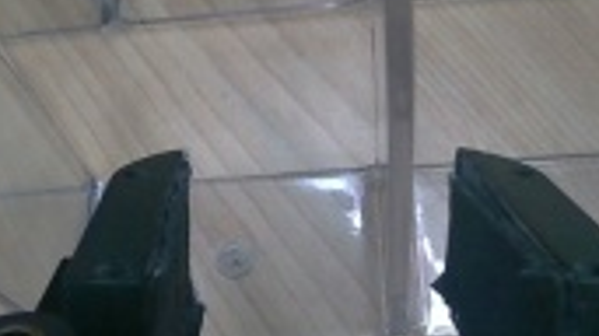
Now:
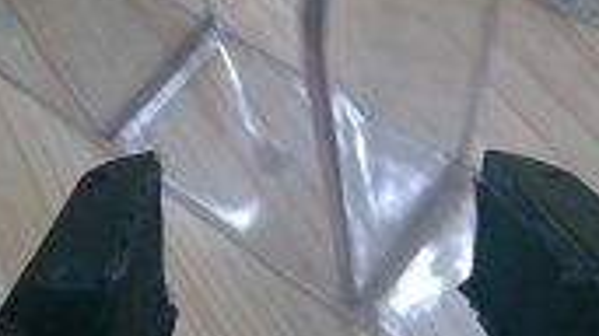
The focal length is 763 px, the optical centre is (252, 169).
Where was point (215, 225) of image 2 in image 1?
hidden
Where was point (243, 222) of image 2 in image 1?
hidden
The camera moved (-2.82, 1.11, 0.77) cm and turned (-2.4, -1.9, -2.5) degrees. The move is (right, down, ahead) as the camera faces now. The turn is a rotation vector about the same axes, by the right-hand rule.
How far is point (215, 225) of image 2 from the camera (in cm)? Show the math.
Same point in image 1: hidden, so can't triangulate
Estimated depth ≈ 19.1 cm
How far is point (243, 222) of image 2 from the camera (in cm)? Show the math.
Same point in image 1: hidden, so can't triangulate
Estimated depth ≈ 19.0 cm
